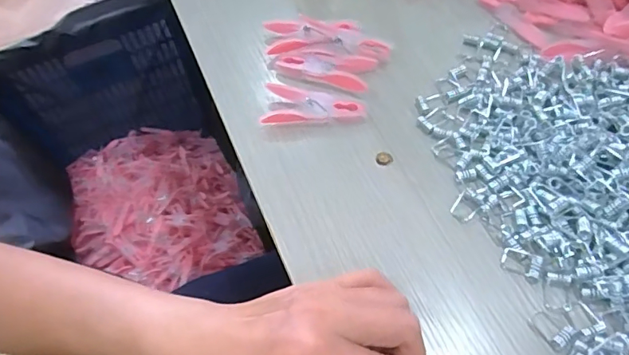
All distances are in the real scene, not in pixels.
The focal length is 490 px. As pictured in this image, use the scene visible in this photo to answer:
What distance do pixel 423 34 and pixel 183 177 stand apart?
73.5 cm

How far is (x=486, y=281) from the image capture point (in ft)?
0.98

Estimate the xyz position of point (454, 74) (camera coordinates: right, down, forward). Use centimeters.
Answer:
(11.0, -8.1, 38.6)

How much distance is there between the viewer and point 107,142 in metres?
1.19

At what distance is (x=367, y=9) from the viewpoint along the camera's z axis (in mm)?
442

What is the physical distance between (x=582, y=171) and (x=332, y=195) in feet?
0.54

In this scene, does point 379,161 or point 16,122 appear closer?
point 379,161

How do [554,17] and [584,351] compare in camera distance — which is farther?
[554,17]

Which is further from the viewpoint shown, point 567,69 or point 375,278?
point 567,69

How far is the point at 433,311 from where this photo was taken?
292 mm

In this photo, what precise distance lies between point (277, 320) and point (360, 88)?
19.7 centimetres

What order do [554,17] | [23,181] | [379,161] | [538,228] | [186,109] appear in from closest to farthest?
[538,228], [379,161], [554,17], [23,181], [186,109]

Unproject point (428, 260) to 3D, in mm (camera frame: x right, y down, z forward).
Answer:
(72, 53, 309)

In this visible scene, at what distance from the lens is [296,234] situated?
329 mm

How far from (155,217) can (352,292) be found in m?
0.75

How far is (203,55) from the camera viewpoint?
0.45m

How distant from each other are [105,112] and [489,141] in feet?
3.35

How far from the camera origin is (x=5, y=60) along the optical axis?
0.97 m

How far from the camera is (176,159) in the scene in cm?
111.2

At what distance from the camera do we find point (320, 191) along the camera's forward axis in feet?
1.12

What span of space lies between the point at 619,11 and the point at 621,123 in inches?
4.44

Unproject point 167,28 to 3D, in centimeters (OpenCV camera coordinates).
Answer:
(-31.9, -32.3, 105.0)

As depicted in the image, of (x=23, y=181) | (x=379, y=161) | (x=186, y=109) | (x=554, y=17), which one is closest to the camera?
(x=379, y=161)
